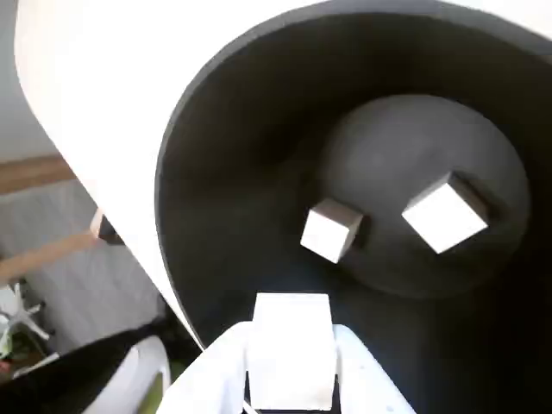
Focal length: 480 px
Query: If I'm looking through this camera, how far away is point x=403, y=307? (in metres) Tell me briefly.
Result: In camera coordinates, point x=403, y=307 has a depth of 0.217 metres.
